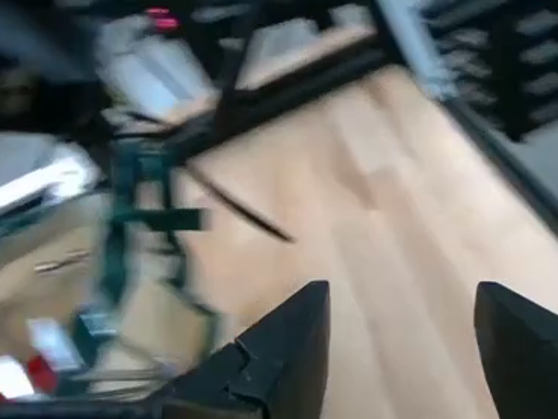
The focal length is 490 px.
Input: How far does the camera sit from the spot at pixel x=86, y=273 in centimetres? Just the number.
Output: 33.6
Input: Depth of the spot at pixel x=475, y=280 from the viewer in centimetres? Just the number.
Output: 30.7
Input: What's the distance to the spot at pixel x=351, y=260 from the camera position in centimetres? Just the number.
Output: 37.0
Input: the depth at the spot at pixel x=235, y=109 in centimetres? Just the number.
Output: 58.5
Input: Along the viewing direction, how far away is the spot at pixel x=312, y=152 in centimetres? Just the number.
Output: 50.3
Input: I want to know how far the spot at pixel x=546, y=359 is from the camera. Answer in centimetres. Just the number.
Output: 6.8
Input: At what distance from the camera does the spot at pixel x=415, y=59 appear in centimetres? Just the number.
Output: 49.2
